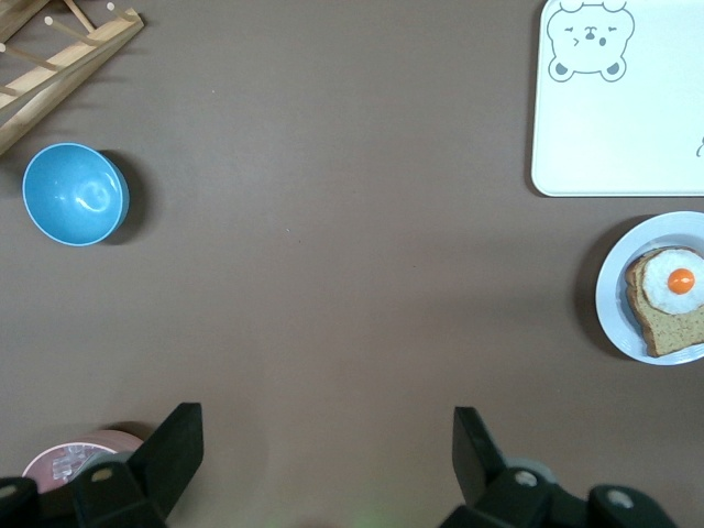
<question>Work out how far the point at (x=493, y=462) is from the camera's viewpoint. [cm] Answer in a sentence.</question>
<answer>The distance from the camera to the point at (x=493, y=462) comes out to 11.5 cm.</answer>
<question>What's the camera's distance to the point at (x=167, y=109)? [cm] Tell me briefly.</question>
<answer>The point at (x=167, y=109) is at a depth of 58.9 cm.</answer>
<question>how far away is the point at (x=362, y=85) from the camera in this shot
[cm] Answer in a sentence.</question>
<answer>The distance from the camera to the point at (x=362, y=85) comes out to 58.2 cm.</answer>
